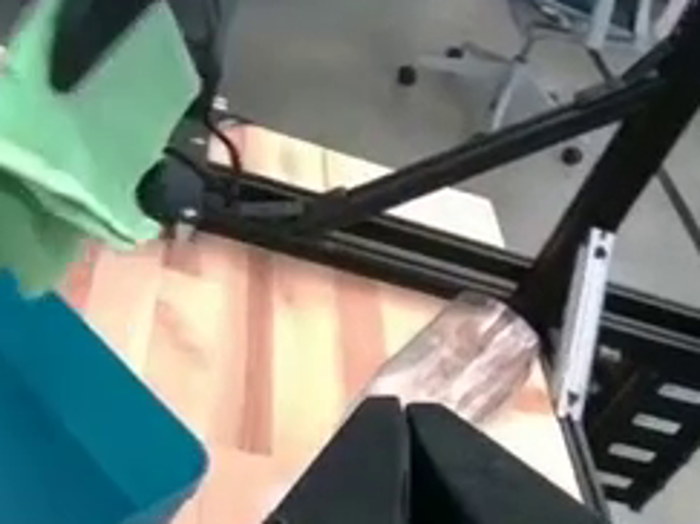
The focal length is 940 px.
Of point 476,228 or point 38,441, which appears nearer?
point 38,441

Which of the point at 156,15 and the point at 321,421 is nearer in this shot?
the point at 156,15

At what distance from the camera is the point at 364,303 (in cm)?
74.2

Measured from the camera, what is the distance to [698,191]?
3.44 meters

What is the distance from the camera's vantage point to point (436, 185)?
725mm

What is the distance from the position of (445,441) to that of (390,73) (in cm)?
312.4

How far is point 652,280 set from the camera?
2794 mm

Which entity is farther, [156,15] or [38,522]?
[38,522]

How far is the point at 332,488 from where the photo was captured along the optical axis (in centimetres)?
7.9

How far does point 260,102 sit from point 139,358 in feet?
6.88

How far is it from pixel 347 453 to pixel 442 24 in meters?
3.74

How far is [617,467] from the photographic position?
914 mm

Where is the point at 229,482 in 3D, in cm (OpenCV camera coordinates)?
(-7.3, 13.2, 55.3)

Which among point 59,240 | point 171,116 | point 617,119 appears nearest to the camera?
point 59,240

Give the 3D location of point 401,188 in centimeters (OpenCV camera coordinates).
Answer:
(3.9, -5.7, 72.7)

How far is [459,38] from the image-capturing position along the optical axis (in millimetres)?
3616

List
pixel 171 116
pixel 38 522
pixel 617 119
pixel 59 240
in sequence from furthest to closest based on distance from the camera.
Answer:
pixel 617 119
pixel 38 522
pixel 171 116
pixel 59 240

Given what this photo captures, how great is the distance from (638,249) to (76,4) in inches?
111.25

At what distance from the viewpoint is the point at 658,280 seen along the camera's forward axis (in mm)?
2805

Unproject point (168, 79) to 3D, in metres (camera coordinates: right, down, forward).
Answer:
(-0.060, -0.060, 0.306)

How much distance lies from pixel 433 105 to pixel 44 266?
9.384ft

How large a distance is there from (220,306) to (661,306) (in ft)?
1.42

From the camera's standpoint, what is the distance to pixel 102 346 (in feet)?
1.64
